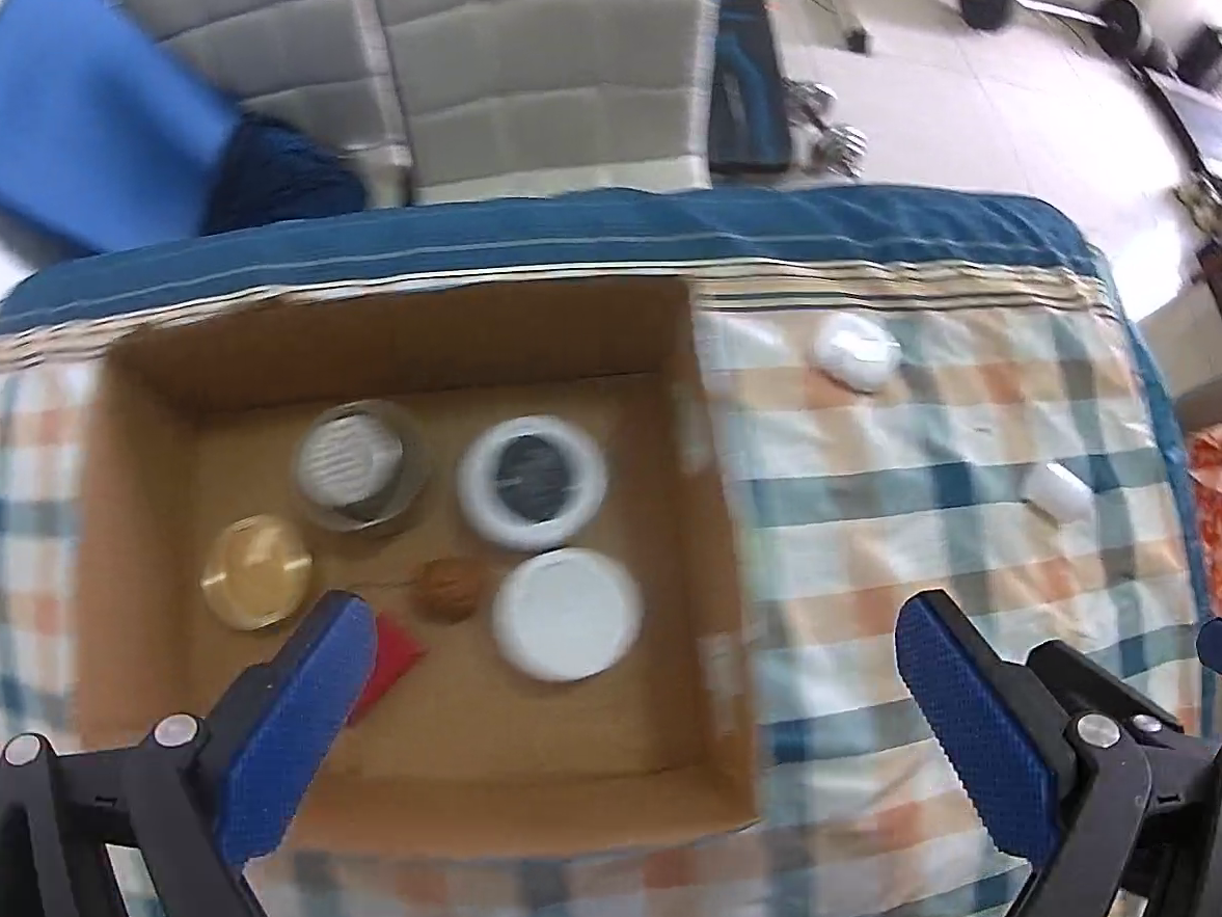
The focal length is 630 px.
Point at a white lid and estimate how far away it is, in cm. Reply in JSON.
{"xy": [567, 613], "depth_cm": 30.3}
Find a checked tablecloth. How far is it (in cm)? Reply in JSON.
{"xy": [941, 493], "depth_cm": 37.2}
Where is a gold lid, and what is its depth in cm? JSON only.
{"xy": [258, 571], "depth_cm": 30.8}
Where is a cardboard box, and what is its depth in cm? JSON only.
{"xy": [723, 535], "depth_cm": 26.3}
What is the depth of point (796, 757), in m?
0.315
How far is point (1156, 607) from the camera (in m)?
0.336
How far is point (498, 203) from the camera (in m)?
0.429
